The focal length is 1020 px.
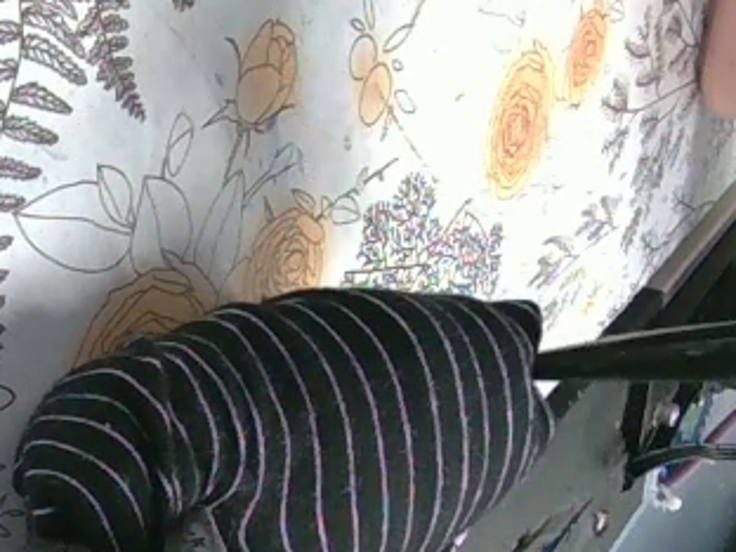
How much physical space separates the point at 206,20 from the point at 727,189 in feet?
1.28

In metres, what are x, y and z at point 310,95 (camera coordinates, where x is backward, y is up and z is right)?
(-0.198, 0.034, -0.012)

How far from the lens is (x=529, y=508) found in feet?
1.24

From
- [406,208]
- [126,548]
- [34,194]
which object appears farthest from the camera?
[406,208]

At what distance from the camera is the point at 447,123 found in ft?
0.82

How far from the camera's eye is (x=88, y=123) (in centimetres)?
14.9

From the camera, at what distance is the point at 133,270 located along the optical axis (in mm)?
164

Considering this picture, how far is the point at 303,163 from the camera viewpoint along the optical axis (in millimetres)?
201

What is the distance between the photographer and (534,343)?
0.18 meters

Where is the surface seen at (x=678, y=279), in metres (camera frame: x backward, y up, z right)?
(-0.470, -0.003, 0.127)

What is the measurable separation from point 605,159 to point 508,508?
0.388ft

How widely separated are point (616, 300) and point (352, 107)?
0.22 m

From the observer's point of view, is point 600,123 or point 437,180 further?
point 600,123

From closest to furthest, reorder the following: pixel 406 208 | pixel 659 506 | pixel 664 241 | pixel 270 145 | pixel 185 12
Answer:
pixel 185 12
pixel 270 145
pixel 406 208
pixel 664 241
pixel 659 506

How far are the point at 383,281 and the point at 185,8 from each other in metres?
0.10

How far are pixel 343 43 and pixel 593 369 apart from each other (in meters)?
0.08

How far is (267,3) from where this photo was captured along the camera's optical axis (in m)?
0.18

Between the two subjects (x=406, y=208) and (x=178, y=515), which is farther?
(x=406, y=208)

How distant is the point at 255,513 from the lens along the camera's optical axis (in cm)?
14.1

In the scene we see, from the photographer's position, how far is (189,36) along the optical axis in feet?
0.54

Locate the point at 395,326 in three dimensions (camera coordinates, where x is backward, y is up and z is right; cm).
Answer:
(-16.3, -0.8, 0.4)

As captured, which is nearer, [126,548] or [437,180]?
[126,548]
